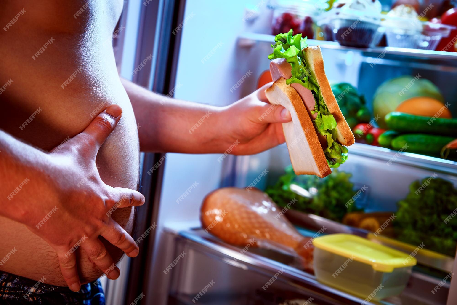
Can you measure the yellow lid at 364,251 to the toasted bread crust at 328,93 (cm)?
Answer:
36.3
From the camera, how far is the white bread slice at 298,131 (cm)?
Answer:
74.2
Check the photo: how much farther is the yellow lid at 364,251 than the green vegetable at 309,82 (cm)?
Answer:
27.1
What's nearer the camera in this picture, point 358,176 or the sandwich at 307,106?
Answer:
sandwich at 307,106
Please compare the plastic container with yellow lid at 361,266 and the toasted bread crust at 328,93 and say which is nearer to the camera.
Answer:
toasted bread crust
Which is the closer of the two, point 321,153 or point 212,69?
Answer:
point 321,153
Can you tell how far point 72,87 is from the camera (cm)?
Answer:
65.9
Based on this photo, what's the distance between the plastic container with yellow lid at 361,266 and the sandwich at 307,106 (cm)?
Answer:
32.9
